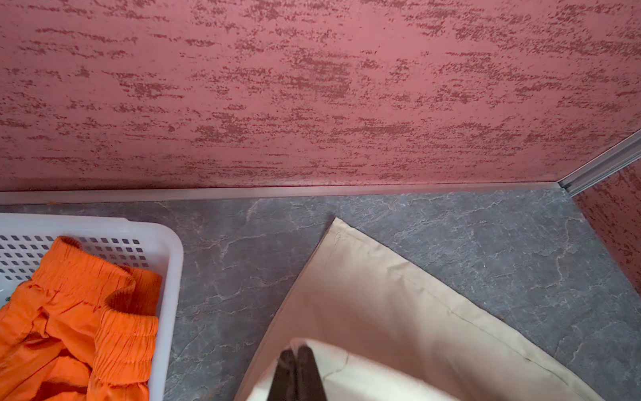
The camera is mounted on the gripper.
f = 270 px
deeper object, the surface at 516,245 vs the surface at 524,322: surface at 516,245
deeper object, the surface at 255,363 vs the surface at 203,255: surface at 203,255
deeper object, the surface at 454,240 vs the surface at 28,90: surface at 454,240
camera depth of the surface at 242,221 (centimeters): 41.5
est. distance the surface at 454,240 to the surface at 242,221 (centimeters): 37.0
